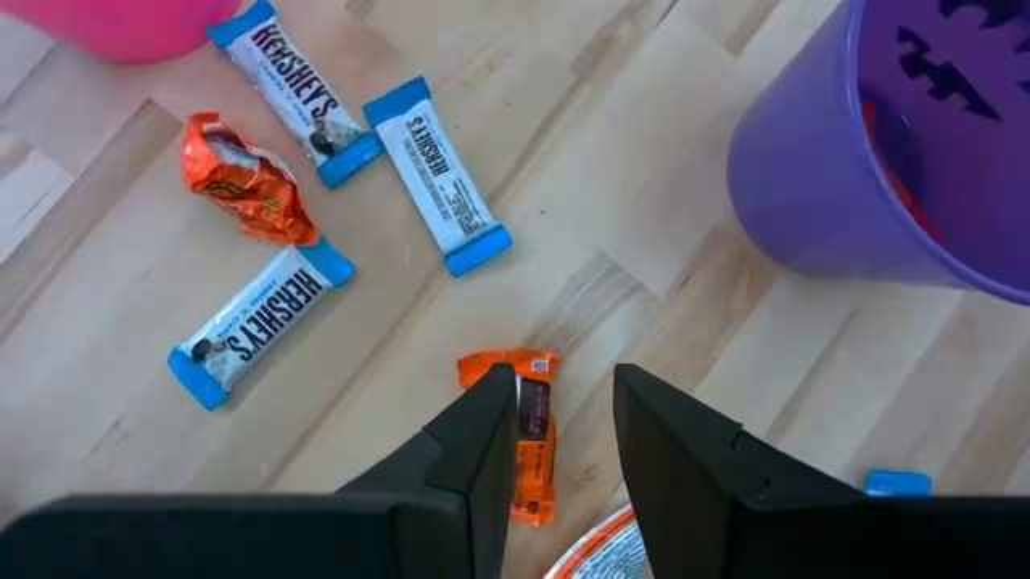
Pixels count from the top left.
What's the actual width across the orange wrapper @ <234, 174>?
About 3.2 cm
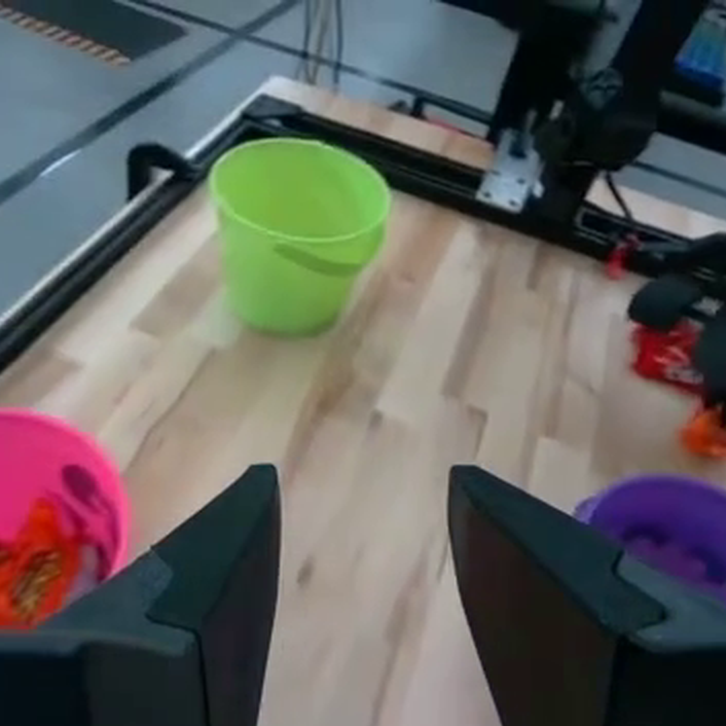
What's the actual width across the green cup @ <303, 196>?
About 12.7 cm
